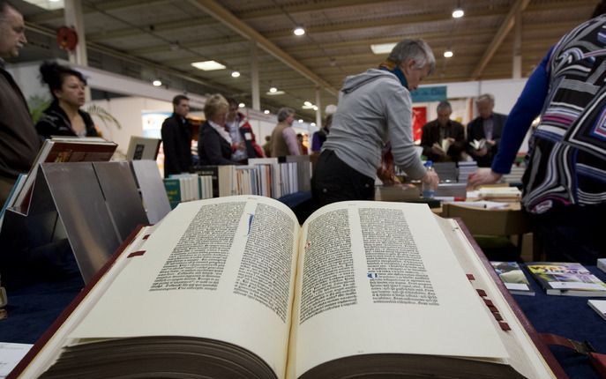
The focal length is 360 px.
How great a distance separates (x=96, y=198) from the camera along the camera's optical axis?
78 cm

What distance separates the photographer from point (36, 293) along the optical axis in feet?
2.47

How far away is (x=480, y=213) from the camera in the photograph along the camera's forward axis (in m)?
1.55

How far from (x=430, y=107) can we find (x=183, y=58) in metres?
7.00

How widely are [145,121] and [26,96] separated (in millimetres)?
2074

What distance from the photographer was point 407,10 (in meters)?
7.01

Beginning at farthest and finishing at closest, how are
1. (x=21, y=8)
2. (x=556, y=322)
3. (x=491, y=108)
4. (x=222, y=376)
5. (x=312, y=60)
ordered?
(x=312, y=60) > (x=21, y=8) > (x=491, y=108) > (x=556, y=322) > (x=222, y=376)

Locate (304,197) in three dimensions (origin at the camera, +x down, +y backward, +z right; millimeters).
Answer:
(70, -3004, 15)

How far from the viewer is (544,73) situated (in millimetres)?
1206

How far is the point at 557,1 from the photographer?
686 cm

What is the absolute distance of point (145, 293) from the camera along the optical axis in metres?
0.44

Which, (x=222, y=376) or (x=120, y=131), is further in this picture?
(x=120, y=131)

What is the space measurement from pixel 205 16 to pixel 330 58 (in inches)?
167

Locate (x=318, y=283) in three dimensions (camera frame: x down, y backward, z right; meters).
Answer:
(0.12, -0.47, 0.02)

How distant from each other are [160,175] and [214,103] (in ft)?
6.00

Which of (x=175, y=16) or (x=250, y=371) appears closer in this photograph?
(x=250, y=371)

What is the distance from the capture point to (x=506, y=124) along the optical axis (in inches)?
52.0

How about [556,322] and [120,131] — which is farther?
[120,131]

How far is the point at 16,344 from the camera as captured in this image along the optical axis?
0.53m

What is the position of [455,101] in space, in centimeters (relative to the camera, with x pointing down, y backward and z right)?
(-165, -678, 288)

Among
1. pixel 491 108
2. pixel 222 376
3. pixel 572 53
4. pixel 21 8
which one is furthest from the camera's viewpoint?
pixel 21 8

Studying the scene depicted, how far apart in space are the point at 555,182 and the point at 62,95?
2.46 metres

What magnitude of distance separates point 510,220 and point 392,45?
8484 millimetres
